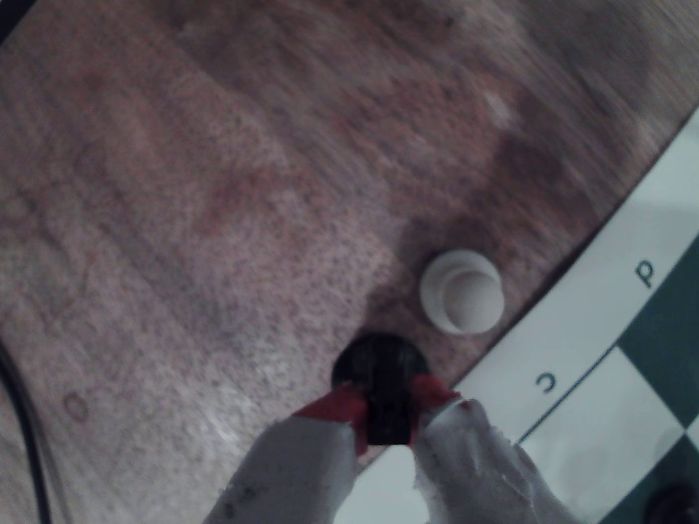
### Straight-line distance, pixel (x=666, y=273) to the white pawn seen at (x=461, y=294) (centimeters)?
Approx. 5.6 centimeters.

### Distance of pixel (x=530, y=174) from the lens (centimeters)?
Approx. 13.3 centimeters.

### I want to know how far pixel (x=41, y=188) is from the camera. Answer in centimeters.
Approx. 14.3 centimeters.

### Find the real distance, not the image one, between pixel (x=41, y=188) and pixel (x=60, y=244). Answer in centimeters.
Approx. 1.7 centimeters.

